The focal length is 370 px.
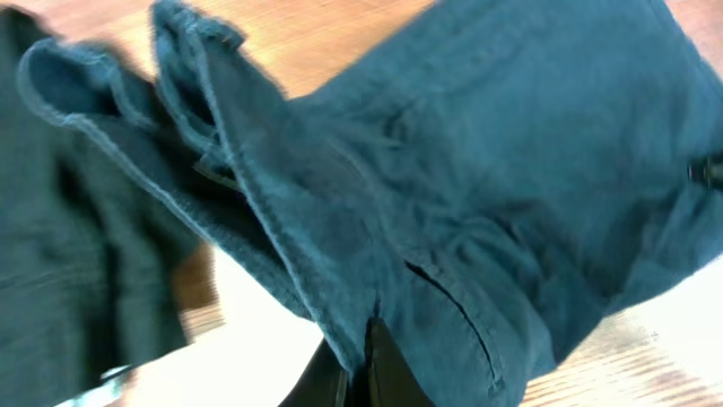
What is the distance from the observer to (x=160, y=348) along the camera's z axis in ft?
0.837

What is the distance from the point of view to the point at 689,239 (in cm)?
28.9

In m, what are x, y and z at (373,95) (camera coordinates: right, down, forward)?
(0.009, -0.093, 0.312)

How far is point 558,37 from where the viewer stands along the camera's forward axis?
0.316 metres

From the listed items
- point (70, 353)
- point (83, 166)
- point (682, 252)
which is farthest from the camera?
point (682, 252)

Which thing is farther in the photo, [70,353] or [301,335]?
[301,335]

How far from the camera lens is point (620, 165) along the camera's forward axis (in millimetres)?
302

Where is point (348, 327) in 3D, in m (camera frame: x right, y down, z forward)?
(-0.003, 0.028, 0.083)

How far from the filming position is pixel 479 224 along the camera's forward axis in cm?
29.5

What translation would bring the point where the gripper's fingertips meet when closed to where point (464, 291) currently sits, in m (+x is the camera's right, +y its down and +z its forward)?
(0.077, 0.030, 0.176)

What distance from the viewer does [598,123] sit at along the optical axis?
1.003 ft

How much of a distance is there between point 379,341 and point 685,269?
33.3 cm

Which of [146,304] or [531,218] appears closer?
[146,304]

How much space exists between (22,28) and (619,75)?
1.528ft

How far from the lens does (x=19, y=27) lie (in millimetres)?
258

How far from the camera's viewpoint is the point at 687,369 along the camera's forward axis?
1.002 ft

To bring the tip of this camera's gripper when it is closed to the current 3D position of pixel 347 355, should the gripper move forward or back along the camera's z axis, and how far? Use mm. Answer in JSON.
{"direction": "back", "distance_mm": 22}

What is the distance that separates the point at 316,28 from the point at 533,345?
1.026 feet

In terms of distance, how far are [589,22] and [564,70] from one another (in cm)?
5.1

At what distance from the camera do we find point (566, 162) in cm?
30.3

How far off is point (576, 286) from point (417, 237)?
13.2 cm

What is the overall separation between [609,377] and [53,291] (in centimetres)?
43.3

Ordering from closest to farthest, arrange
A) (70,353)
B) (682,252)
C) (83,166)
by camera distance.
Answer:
(70,353)
(83,166)
(682,252)

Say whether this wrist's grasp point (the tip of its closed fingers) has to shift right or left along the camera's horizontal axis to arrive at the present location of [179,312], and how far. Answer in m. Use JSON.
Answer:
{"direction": "left", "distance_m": 0.134}

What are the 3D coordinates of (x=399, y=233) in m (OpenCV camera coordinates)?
(0.029, 0.022, 0.285)

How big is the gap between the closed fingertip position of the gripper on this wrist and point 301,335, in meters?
0.231

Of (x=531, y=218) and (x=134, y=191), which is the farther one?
(x=531, y=218)
